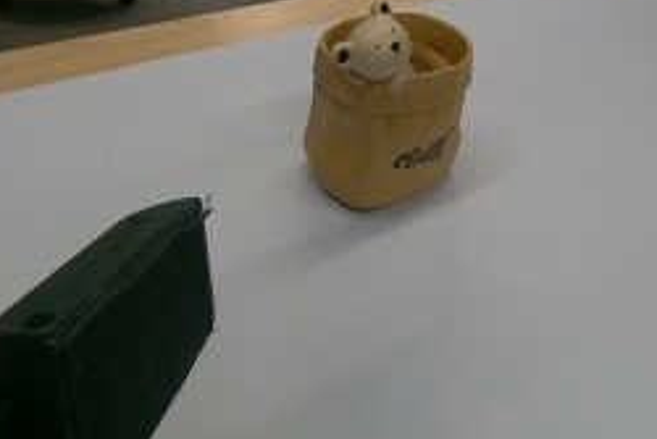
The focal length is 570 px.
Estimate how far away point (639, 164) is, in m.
0.349
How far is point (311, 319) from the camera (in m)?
0.246
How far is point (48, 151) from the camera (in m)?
0.312
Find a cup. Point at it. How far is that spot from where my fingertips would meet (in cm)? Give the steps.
Where the fingertips would meet: pixel (451, 227), depth ≈ 11.4 cm
Cup: pixel (387, 114), depth ≈ 26.0 cm
Forward = object depth − fingertip depth = 26.0 − 11.4 = 14.6 cm
Right of the fingertips ≈ -1.7 cm
Down from the fingertips ≈ -4.2 cm
Distance = √(forward² + right² + down²) = √(14.6² + (-1.7)² + (-4.2)²) = 15.3 cm
